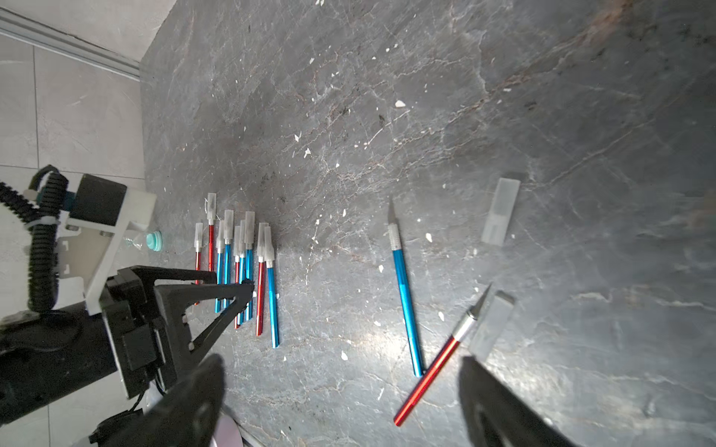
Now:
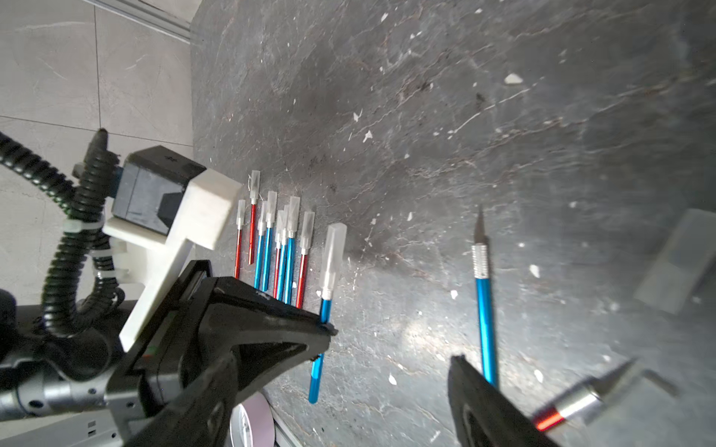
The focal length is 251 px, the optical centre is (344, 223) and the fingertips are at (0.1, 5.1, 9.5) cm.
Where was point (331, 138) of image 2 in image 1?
[278, 156]
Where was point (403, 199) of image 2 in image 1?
[338, 199]
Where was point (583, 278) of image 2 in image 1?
[456, 236]
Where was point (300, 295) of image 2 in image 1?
[260, 302]
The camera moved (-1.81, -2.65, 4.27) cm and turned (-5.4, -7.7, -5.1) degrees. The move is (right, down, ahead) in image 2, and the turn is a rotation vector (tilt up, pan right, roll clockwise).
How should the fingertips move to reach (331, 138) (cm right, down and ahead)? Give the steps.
Match in image 1: (278, 156)
Lens distortion: small, but non-square pixels can throw off triangulation
Estimated depth ≈ 26.5 cm
Right of the camera ≈ -1.4 cm
Down from the camera ≈ -8.5 cm
Offset = (right, down, depth) − fingertips = (-1.4, -8.5, 26.5) − (0.1, 5.1, 9.5) = (-1.5, -13.6, 17.0) cm
Between the fingers? no
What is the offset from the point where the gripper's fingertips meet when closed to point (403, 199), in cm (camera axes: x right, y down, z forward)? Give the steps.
Match in image 1: (338, 199)
Lens distortion: small
Corrected for the turn = (338, 199) rotated by (5.4, 7.7, 5.1) degrees = (375, 176)
Shift in x = 375 − 403 = -28 px
Pixels from centre = 375 − 344 = 31 px
Depth = (focal length × move right − pixels from centre × move ahead) ÷ shift = (251 × (-1.81) − 31 × 4.27) ÷ (-28) = (-454.31 − 132.37) ÷ (-28) = -586.68 ÷ (-28) = 21.0 cm
Right of the camera = (x − centre x) × depth ÷ focal length = (403 − 344) × 21.0 ÷ 251 = 4.9 cm
Down from the camera = (y − centre y) × depth ÷ focal length = (199 − 223) × 21.0 ÷ 251 = -2.0 cm
Offset = (right, down, depth) − fingertips = (4.9, -2.0, 21.0) − (0.1, 5.1, 9.5) = (4.8, -7.1, 11.5) cm
Between the fingers? no
